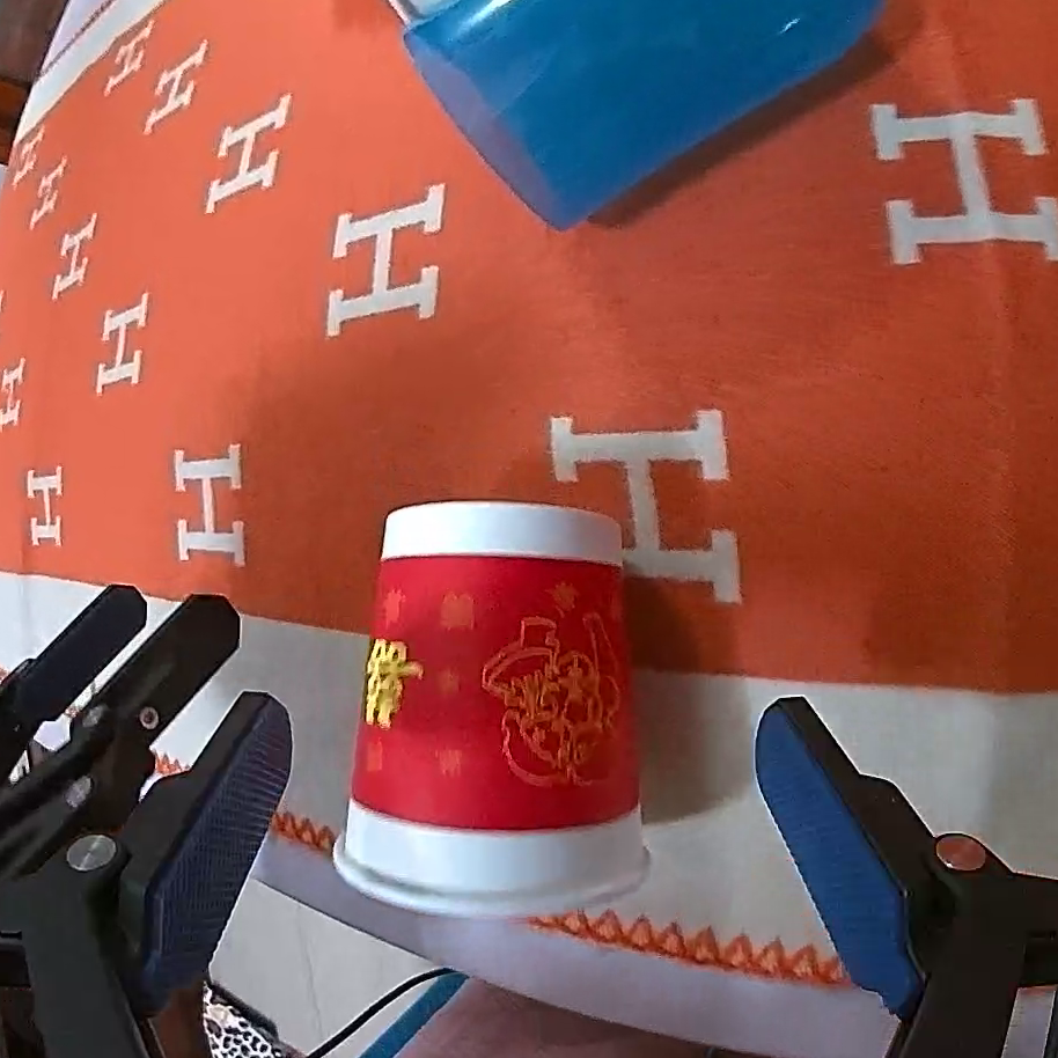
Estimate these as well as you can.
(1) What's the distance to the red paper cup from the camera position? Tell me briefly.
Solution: I'd say 12.8 centimeters.
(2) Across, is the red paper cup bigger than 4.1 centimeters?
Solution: yes
